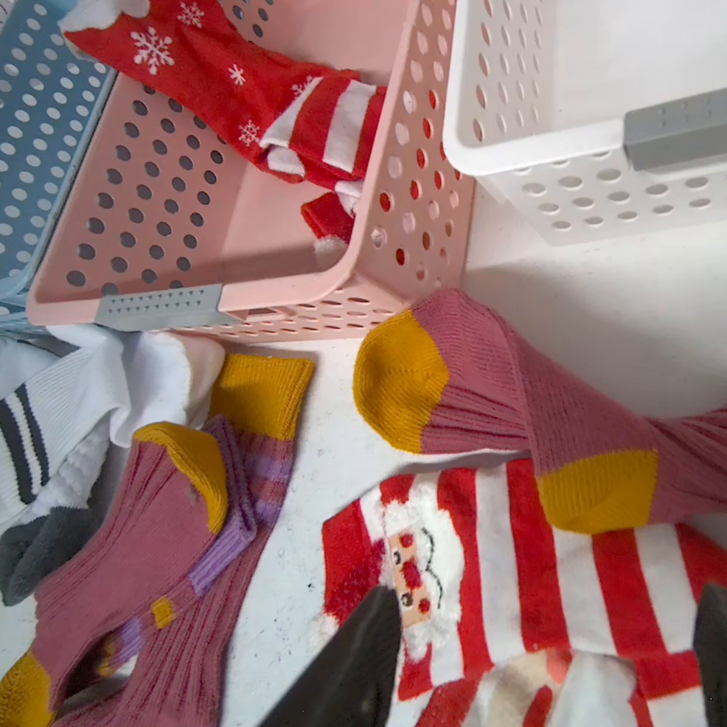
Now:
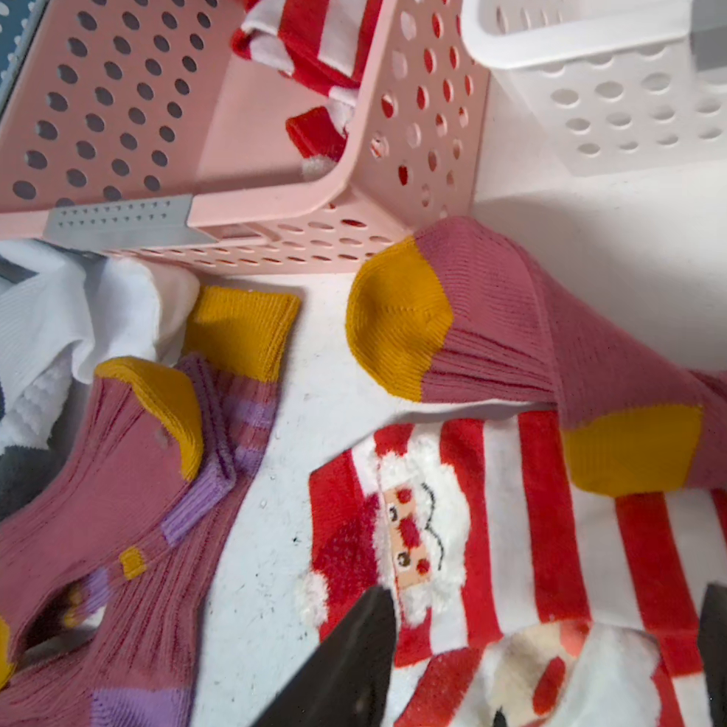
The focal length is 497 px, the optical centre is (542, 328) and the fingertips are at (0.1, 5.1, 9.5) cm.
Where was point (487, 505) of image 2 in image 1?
[479, 546]
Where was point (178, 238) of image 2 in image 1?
[209, 319]
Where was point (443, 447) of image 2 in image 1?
[440, 494]
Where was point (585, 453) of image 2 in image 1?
[558, 496]
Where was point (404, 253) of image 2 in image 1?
[403, 322]
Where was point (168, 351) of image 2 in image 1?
[196, 414]
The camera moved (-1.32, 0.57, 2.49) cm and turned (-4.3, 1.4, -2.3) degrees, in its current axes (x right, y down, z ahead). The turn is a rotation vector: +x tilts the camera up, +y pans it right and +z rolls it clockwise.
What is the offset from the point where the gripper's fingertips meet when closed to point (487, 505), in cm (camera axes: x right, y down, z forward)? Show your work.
Match in image 1: (479, 546)
Lens distortion: small
With the camera's turn undone = (479, 546) rotated by (4.3, -1.4, 2.3) degrees = (461, 501)
Shift in x = 461 - 487 = -26 px
Pixels from centre = 461 - 542 = -81 px
Depth = (focal length * move right - pixels from centre * move ahead) / shift = (497 * (-1.32) - (-81) * 2.49) / (-26) = (-656.04 - (-201.69)) / (-26) = -454.35 / (-26) = 17.5 cm
Right of the camera ≈ -1.9 cm
Down from the camera ≈ 5.8 cm
From the fingertips = (right, down, depth) - fingertips = (-1.9, 5.8, 17.5) - (0.1, 5.1, 9.5) = (-2.0, 0.7, 8.0) cm
If I closed now, would that point be between the fingertips? no
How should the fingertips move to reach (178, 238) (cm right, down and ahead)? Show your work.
Match in image 1: (209, 319)
Lens distortion: small, but non-square pixels can throw off triangulation
Depth by eye ≈ 17.5 cm
Right of the camera ≈ -12.9 cm
Down from the camera ≈ -3.0 cm
From the fingertips = (right, down, depth) - fingertips = (-12.9, -3.0, 17.5) - (0.1, 5.1, 9.5) = (-13.0, -8.1, 8.0) cm
If I closed now, would that point be between the fingertips? no
